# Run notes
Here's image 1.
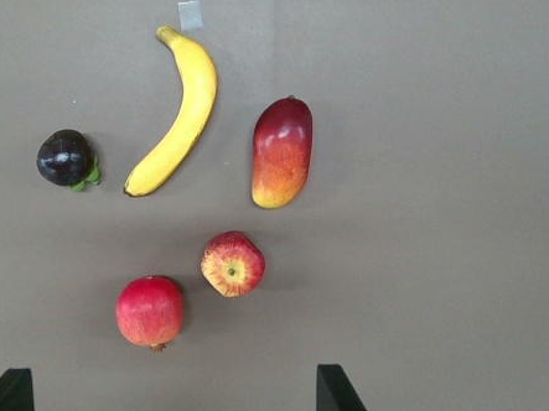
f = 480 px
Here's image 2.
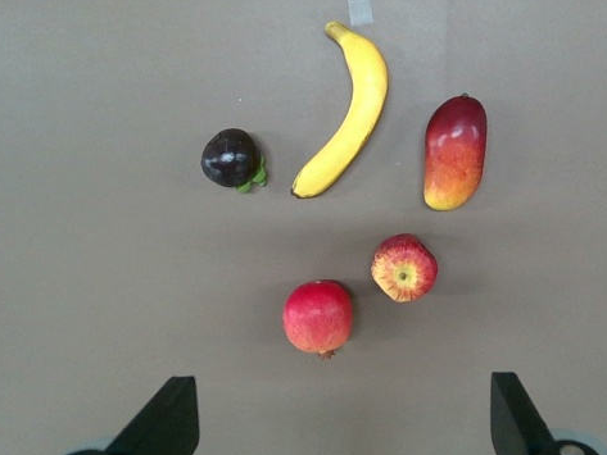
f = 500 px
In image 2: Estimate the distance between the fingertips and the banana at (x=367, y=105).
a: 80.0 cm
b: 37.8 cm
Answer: b: 37.8 cm
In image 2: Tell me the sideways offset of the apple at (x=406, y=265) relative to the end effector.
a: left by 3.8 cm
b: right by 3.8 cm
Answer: b: right by 3.8 cm
